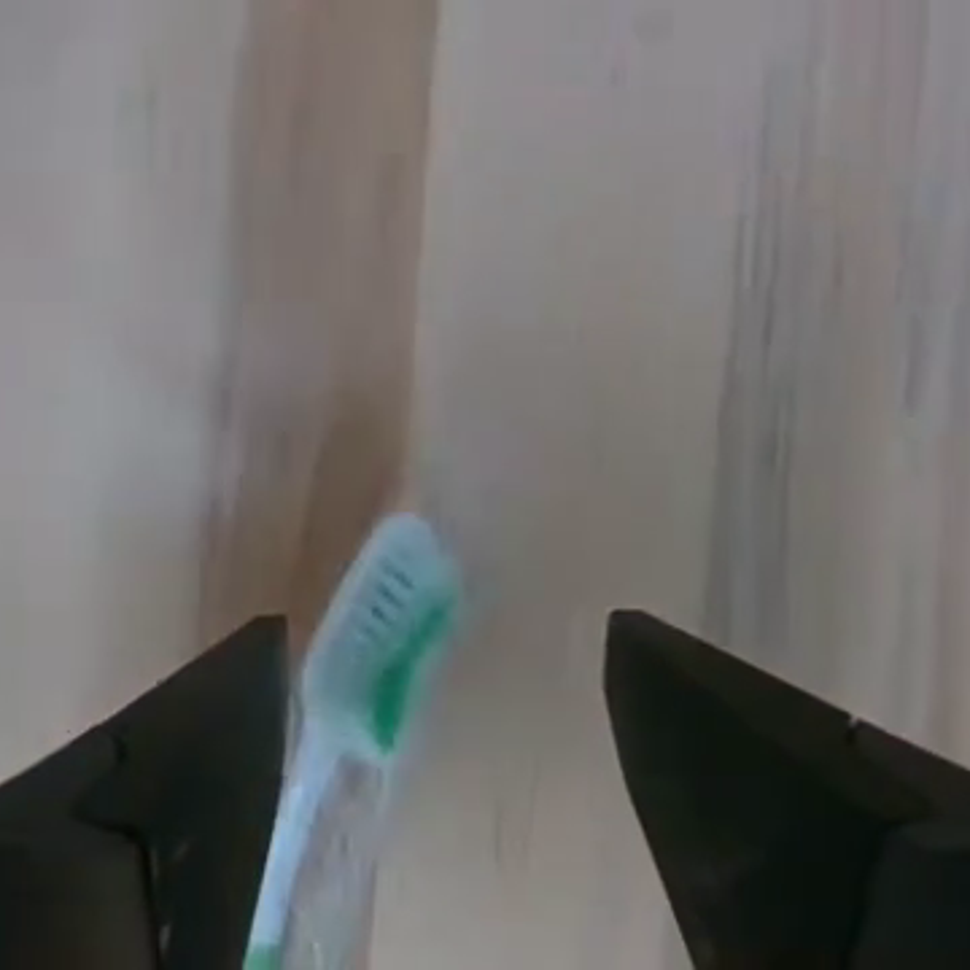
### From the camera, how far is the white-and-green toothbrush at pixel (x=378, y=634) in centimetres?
12.5

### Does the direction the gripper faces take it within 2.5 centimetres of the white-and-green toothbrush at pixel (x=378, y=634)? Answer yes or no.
Yes.

